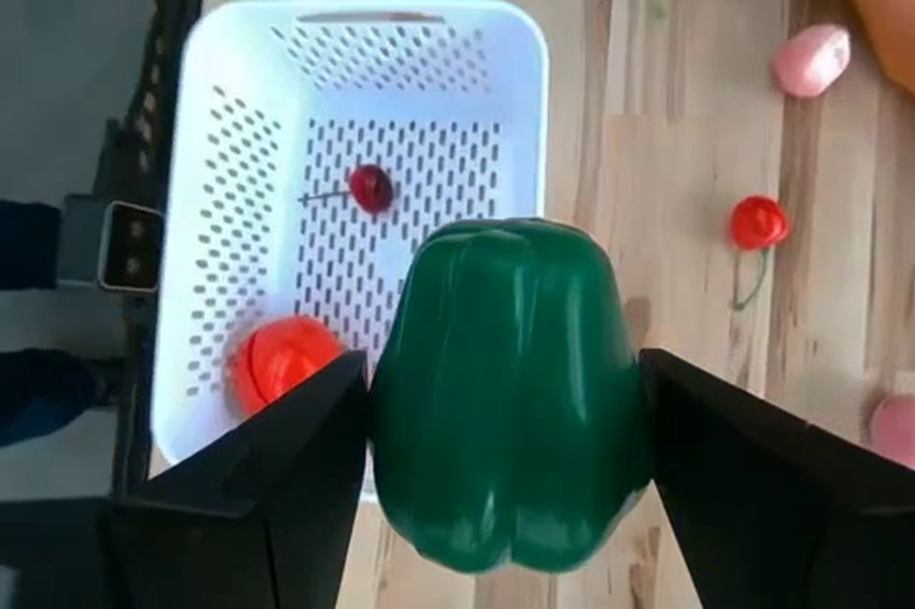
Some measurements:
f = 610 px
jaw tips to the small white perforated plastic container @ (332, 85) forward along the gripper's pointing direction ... 23.4 cm
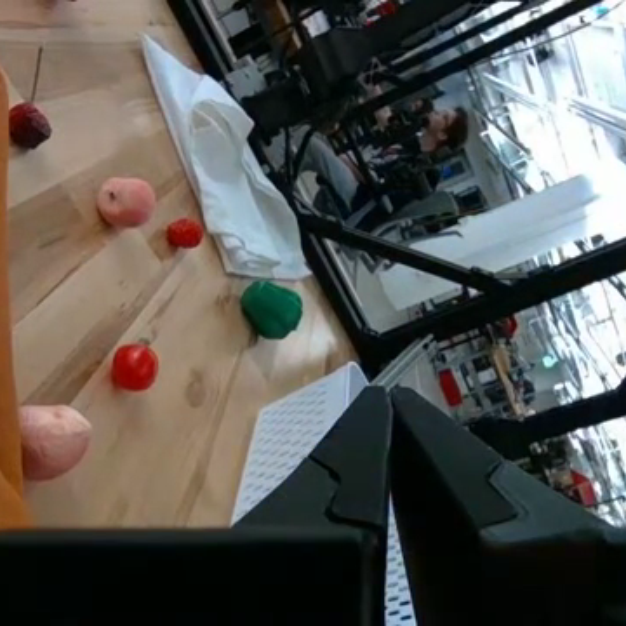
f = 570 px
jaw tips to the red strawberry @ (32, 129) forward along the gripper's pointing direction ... 21.0 cm
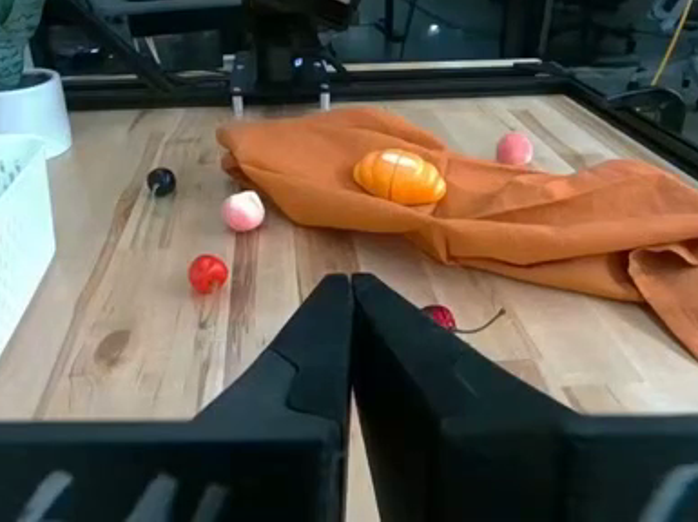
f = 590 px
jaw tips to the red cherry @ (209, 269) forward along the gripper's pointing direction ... 24.3 cm
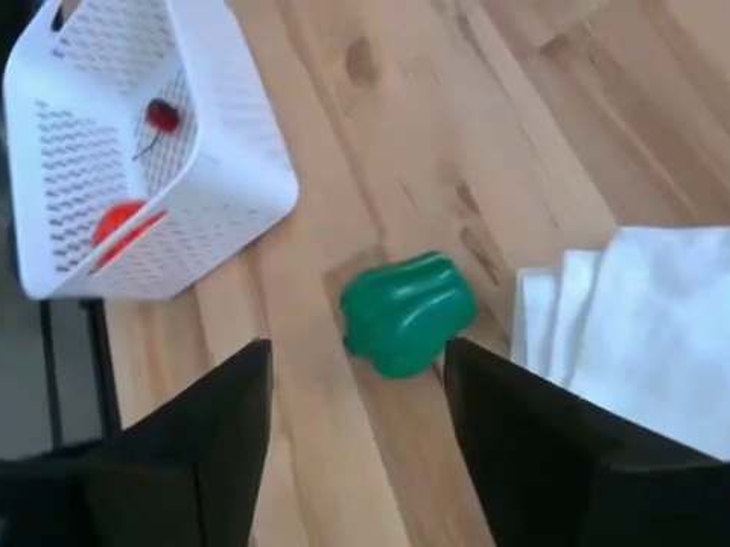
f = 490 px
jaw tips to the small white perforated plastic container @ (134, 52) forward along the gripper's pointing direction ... 29.0 cm
